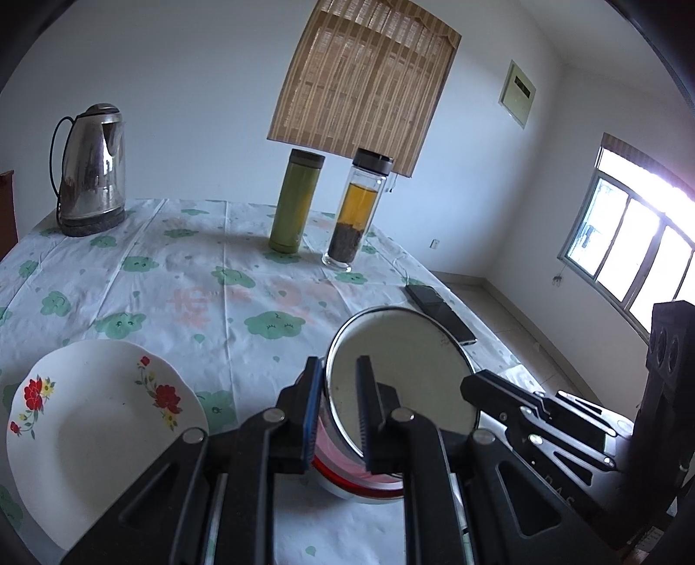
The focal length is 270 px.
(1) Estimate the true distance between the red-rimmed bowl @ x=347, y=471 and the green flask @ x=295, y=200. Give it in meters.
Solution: Around 0.406 m.
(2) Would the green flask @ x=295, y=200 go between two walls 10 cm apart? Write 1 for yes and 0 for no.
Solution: 1
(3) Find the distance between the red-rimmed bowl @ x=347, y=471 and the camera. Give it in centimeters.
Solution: Maybe 12.4 cm.
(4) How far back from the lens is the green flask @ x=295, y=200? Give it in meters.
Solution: It's 0.426 m away.
